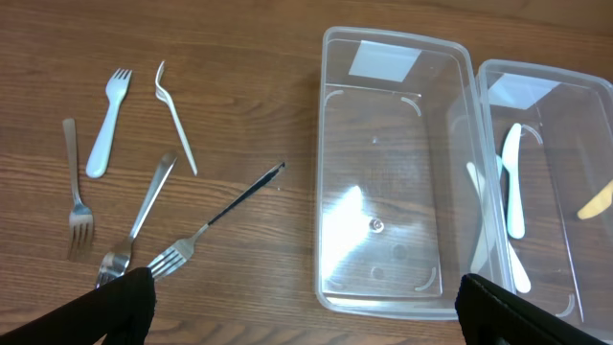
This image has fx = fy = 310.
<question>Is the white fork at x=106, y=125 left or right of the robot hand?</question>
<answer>left</answer>
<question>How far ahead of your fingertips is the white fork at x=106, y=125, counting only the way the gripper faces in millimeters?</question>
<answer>306</answer>
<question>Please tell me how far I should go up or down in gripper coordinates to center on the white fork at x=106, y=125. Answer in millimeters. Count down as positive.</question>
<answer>45</answer>
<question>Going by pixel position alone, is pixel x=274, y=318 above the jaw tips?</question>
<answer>no</answer>
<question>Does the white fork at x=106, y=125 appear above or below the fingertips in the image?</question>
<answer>above</answer>
